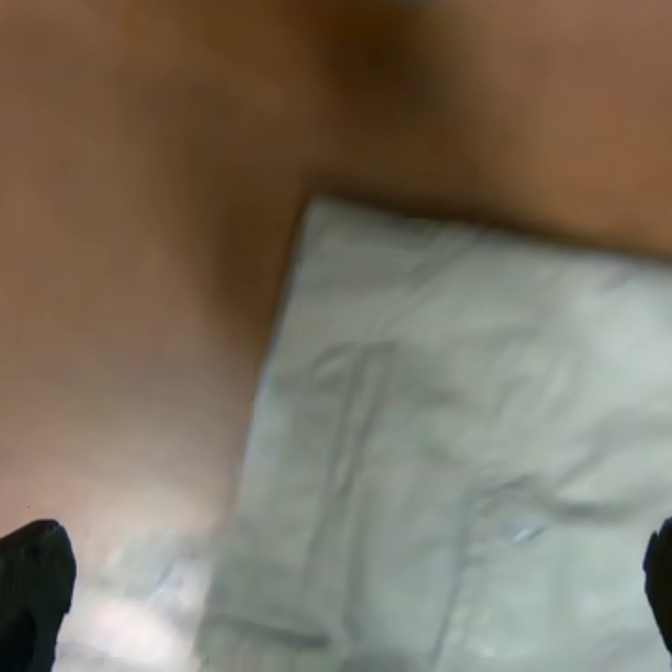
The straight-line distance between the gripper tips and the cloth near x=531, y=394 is 0.226 meters.
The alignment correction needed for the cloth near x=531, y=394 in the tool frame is 0.085 meters right and 0.088 meters down.
